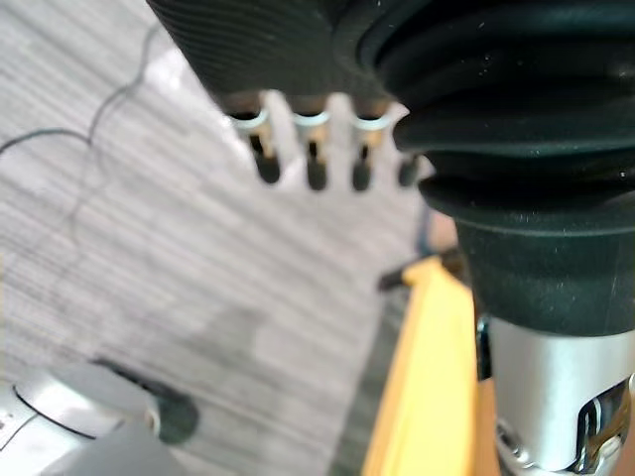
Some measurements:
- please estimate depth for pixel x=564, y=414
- 62 millimeters
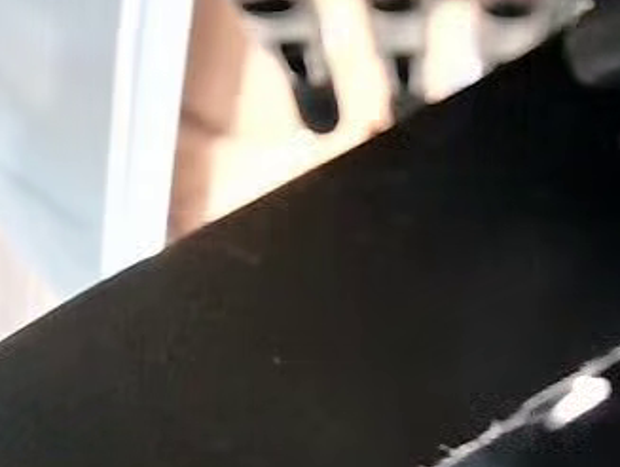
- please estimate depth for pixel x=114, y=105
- 404 millimeters
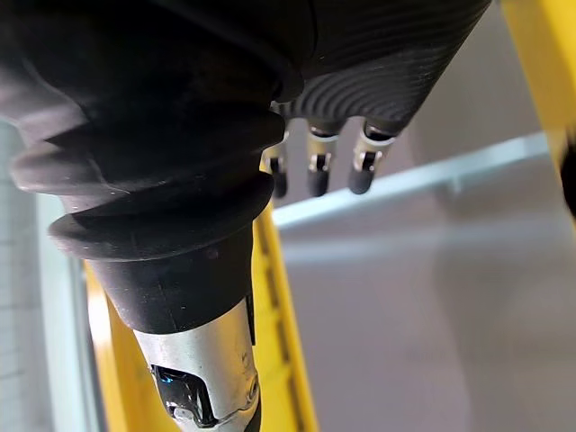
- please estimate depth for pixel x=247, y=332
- 101 millimeters
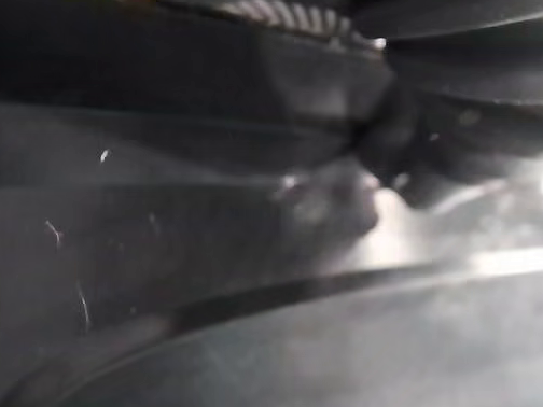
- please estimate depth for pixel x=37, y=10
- 77 millimeters
